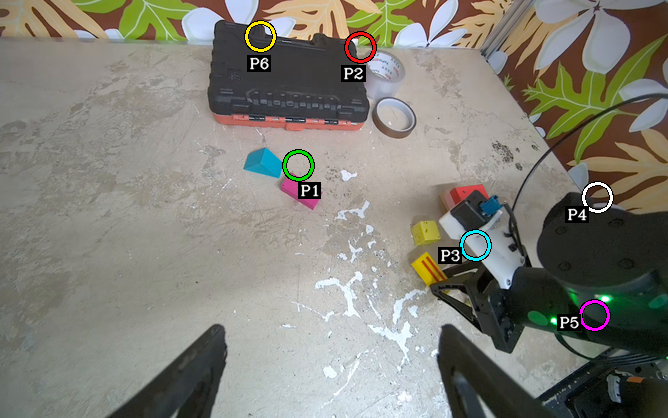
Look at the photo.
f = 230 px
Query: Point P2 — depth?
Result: 0.603 metres
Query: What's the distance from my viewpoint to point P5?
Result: 0.157 metres
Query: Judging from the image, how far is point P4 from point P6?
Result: 0.833 metres
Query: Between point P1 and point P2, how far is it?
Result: 0.396 metres
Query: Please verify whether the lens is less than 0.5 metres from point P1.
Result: yes
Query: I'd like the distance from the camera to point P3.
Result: 0.254 metres
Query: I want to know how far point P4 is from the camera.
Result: 0.570 metres
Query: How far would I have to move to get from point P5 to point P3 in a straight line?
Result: 0.103 metres
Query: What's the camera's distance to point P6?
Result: 0.425 metres
